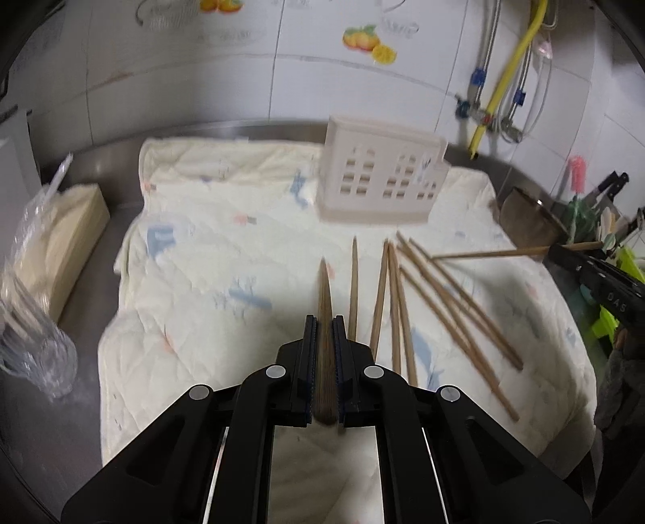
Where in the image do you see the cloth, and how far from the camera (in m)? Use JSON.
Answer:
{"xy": [194, 282], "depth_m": 0.238}

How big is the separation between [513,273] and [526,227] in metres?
0.118

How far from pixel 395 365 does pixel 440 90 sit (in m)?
0.486

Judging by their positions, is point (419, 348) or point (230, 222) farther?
point (230, 222)

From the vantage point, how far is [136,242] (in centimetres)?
24.0

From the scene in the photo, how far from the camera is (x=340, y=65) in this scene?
1.007ft

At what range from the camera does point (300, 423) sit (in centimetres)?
6.7

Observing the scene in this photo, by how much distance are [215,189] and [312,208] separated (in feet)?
0.506

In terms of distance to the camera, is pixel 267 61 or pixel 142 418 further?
pixel 267 61

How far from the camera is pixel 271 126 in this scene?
13.08 inches

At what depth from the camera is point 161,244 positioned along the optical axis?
25.8 cm

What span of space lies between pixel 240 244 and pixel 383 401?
262mm

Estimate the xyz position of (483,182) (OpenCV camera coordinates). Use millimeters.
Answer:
(397, -195, 508)

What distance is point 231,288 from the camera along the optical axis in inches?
9.54

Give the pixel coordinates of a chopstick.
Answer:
[325, 290]

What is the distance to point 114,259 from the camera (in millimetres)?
247

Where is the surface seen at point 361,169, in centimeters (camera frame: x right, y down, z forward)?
(4.7, -11.5, 29.9)

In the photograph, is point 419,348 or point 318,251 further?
point 318,251

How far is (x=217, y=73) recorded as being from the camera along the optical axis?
0.878 feet
